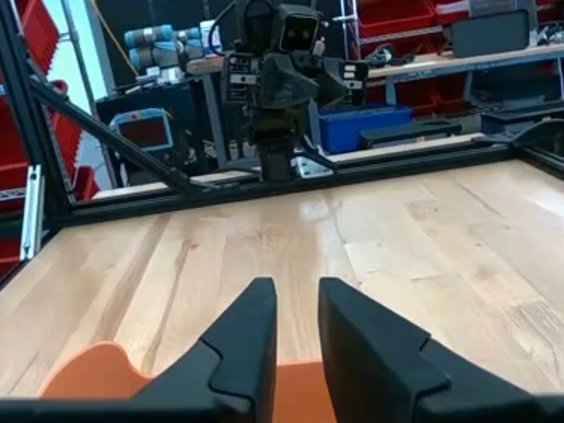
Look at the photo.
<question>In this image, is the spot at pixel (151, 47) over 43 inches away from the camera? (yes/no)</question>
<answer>yes</answer>
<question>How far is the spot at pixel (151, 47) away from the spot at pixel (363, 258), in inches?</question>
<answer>approx. 99.0 inches</answer>
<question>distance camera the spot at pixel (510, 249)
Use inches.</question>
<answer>approx. 19.7 inches</answer>
